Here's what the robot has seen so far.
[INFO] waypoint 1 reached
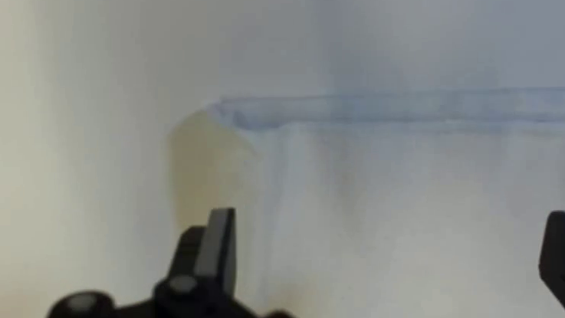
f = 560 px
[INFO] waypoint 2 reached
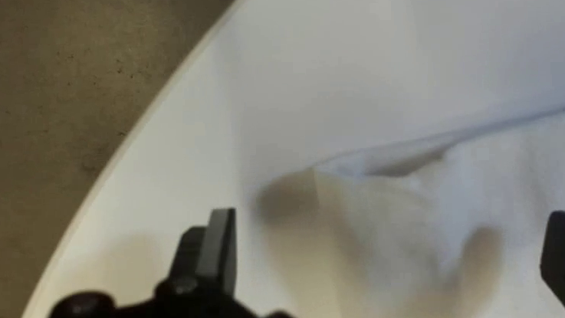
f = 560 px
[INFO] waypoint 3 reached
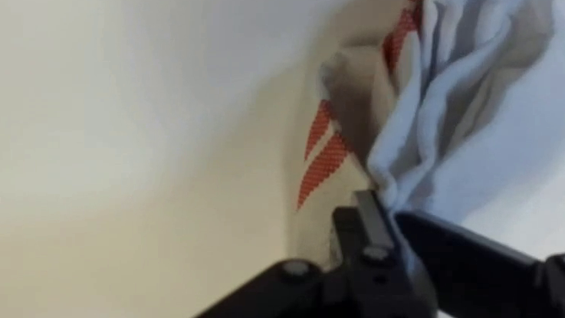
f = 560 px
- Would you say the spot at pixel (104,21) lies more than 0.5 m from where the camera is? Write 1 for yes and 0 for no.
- 0
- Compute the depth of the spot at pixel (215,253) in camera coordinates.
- About 0.284 m
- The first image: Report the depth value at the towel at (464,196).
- About 0.247 m
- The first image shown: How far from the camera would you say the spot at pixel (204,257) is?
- About 0.131 m
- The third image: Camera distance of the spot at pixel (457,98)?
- About 0.198 m
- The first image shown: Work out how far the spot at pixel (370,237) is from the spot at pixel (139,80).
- About 0.121 m
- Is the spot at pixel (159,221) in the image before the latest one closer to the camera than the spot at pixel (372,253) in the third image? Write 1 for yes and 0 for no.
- 0
